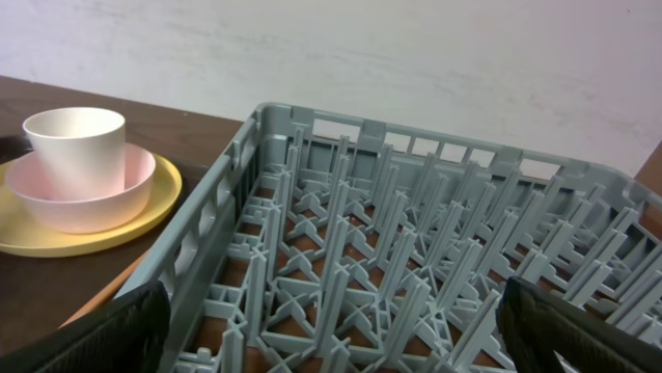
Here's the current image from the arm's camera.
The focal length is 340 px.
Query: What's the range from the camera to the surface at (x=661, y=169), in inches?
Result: ~22.5 in.
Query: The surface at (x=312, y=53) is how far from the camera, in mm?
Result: ~535 mm.
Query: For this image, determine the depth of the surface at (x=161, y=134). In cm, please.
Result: ~51.1 cm.
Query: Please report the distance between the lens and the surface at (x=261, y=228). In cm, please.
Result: ~35.2 cm.
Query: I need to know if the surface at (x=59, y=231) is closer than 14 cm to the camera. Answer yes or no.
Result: No.
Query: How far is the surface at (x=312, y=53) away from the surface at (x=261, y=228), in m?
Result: ~0.317 m.
